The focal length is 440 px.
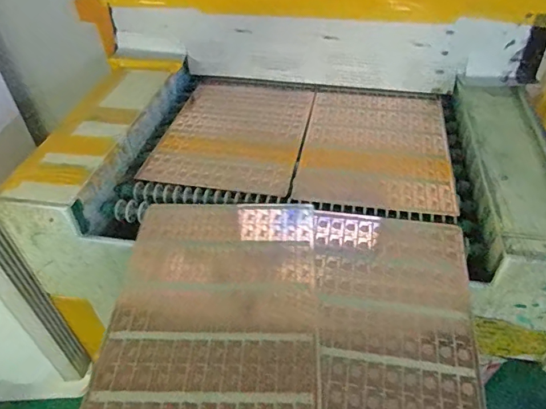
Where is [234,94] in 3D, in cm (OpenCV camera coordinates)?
(-9.8, -28.3, 112.6)

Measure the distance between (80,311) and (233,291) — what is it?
66.1 centimetres

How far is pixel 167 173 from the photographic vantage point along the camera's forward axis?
88.3 centimetres

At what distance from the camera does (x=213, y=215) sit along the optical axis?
805mm

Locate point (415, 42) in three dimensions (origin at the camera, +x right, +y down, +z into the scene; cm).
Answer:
(34.0, -38.9, 103.3)

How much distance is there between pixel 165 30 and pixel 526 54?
0.879 meters

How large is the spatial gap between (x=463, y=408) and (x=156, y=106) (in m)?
0.859

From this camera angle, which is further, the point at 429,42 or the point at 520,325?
the point at 429,42

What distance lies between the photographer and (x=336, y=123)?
1011mm

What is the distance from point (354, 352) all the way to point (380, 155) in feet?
1.491

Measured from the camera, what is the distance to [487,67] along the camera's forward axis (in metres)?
1.033

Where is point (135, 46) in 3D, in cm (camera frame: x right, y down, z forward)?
(-35.3, -40.6, 113.6)

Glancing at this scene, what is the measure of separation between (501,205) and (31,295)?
113.9cm

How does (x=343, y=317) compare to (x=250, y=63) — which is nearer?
(x=343, y=317)

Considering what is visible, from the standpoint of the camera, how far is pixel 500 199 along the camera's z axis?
73.4 centimetres

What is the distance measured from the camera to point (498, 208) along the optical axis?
0.722 m

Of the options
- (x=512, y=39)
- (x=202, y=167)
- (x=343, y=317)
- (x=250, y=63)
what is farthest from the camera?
(x=250, y=63)

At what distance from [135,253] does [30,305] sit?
0.604 metres

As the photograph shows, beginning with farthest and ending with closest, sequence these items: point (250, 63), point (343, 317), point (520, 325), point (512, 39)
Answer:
1. point (250, 63)
2. point (512, 39)
3. point (520, 325)
4. point (343, 317)

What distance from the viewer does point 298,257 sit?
728 mm

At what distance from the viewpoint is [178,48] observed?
1.132 metres

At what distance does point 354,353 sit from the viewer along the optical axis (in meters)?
0.603

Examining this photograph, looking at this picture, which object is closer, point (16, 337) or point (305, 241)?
point (305, 241)
